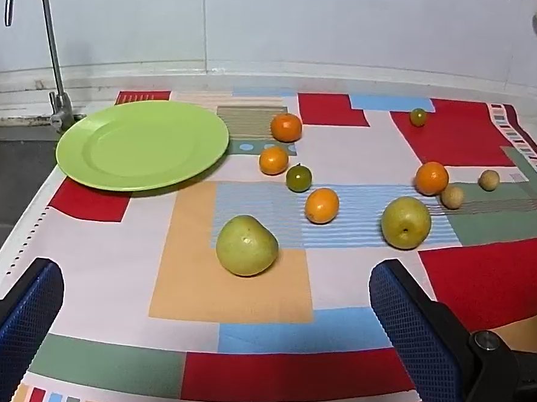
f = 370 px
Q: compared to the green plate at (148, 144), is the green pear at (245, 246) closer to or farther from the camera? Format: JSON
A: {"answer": "closer"}
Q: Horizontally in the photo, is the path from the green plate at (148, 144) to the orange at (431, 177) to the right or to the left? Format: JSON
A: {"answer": "right"}
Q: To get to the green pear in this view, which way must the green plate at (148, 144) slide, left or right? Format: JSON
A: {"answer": "right"}
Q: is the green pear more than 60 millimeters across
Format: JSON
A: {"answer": false}
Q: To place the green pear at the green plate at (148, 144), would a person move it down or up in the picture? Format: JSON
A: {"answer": "up"}
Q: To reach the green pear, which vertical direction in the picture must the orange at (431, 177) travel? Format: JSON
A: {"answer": "down"}
